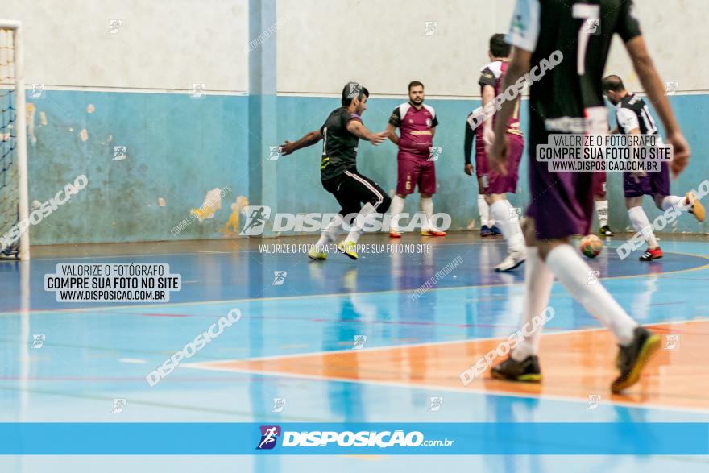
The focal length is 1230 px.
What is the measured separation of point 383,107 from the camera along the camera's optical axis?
21.0m

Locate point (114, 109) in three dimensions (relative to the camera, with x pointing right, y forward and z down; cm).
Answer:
(-353, 1814, -187)

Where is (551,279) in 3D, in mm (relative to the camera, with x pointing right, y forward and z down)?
(961, 6012, 208)

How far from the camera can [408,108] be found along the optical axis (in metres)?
20.4

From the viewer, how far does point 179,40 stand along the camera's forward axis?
18.7 meters

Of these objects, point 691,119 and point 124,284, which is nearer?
point 124,284

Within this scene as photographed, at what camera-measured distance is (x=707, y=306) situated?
9.44 m

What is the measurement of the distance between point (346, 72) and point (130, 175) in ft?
14.2

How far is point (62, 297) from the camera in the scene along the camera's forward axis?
406 inches

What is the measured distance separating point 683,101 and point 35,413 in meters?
17.6

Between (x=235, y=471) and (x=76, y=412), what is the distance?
1331 millimetres

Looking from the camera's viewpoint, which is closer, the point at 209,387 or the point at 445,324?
the point at 209,387

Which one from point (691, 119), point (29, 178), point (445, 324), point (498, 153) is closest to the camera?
point (498, 153)

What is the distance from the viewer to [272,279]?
1201 centimetres

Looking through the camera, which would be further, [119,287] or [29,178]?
[29,178]

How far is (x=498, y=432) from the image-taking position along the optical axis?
4.71 metres

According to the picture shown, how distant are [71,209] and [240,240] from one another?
2.67m

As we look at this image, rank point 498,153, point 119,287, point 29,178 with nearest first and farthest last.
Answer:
point 498,153 < point 119,287 < point 29,178

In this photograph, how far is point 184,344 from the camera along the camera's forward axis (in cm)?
737

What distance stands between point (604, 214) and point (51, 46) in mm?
9291

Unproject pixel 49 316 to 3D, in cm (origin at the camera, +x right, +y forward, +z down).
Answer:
(-222, 897, 58)

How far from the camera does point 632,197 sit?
14.2 metres

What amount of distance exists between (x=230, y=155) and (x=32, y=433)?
14806mm
